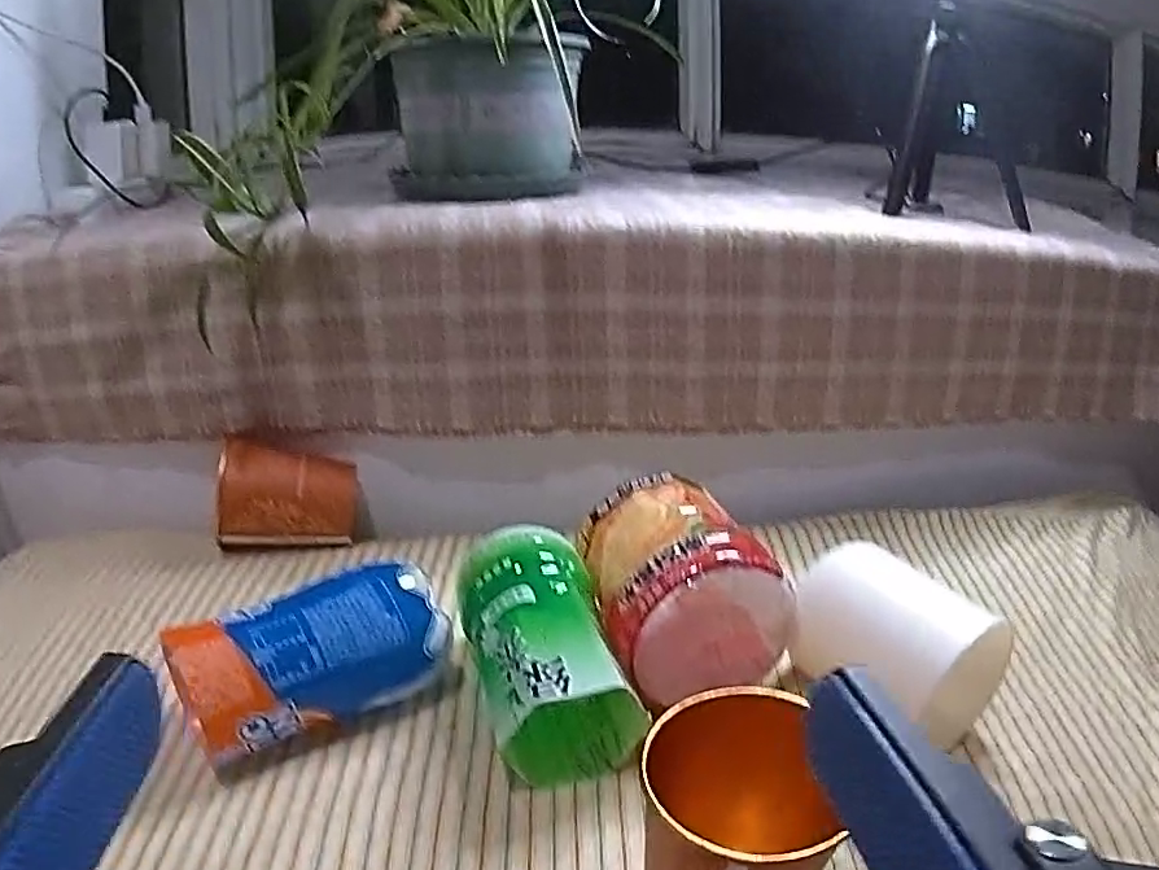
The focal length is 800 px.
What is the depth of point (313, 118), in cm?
42.1
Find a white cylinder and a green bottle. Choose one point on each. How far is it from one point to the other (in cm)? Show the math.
White cylinder: at (879, 615), depth ~ 30.5 cm
Green bottle: at (563, 708), depth ~ 29.0 cm
Gap in the image plane ~ 14.2 cm
Depth gap = 30.5 - 29.0 = 1.5 cm
Straight-line distance = sqrt(gap in the image plane**2 + depth gap**2) = sqrt(14.2**2 + 1.5**2) = 14.3 cm
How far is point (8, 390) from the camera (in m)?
0.48
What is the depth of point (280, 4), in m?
1.06
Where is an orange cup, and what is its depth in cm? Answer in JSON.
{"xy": [743, 825], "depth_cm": 25.0}
